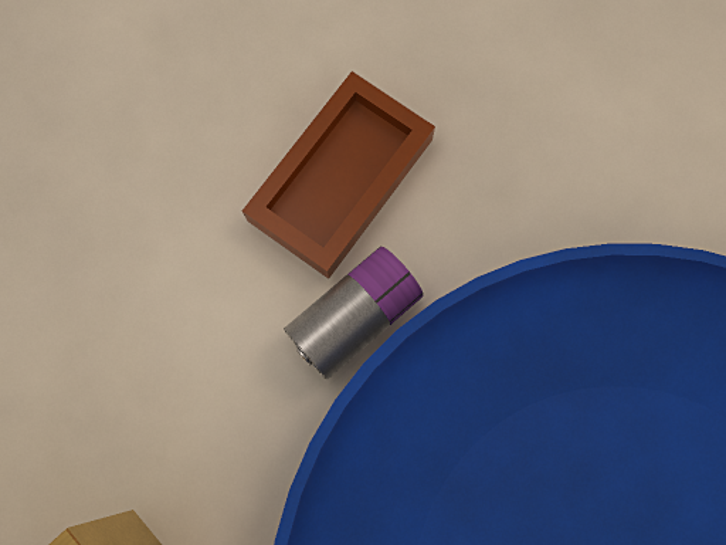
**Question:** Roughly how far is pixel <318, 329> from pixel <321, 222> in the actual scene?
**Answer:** about 51 millimetres

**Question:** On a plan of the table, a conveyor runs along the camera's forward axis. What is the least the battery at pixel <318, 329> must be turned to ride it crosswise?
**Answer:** about 41°

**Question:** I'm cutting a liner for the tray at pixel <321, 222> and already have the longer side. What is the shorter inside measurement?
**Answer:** about 29 millimetres

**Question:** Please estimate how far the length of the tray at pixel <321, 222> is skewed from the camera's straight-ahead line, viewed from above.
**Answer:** about 36°

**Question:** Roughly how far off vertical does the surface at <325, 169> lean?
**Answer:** about 90°

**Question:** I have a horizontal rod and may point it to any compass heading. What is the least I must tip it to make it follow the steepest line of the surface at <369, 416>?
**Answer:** about 36°

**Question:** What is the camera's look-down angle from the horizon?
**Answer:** about 77°

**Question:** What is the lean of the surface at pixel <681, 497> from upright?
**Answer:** about 90°

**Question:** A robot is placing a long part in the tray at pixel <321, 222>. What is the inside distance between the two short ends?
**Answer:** about 61 millimetres

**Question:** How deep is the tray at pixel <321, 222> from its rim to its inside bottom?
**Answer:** about 8 millimetres

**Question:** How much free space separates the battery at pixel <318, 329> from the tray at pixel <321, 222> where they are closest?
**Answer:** about 6 millimetres

